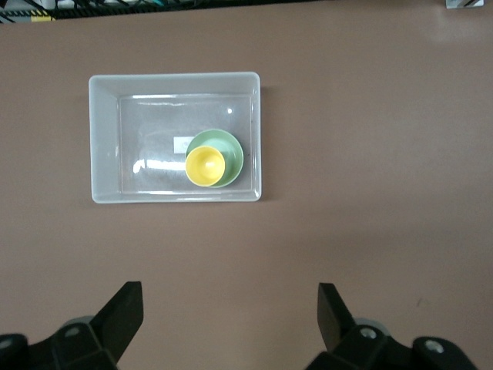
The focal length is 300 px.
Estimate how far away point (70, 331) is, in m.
0.104
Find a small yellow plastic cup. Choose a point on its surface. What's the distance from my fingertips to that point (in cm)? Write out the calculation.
Where the fingertips would meet: pixel (230, 301), depth ~ 16.4 cm
Small yellow plastic cup: pixel (204, 163), depth ~ 57.3 cm
Forward = object depth - fingertip depth = 57.3 - 16.4 = 40.9 cm
Right of the fingertips ~ -7.5 cm
Down from the fingertips ~ -10.9 cm
Distance = sqrt(forward**2 + right**2 + down**2) = sqrt(40.9**2 + (-7.5)**2 + (-10.9)**2) = 43.0 cm
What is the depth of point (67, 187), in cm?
65.7
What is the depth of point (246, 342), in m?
0.669
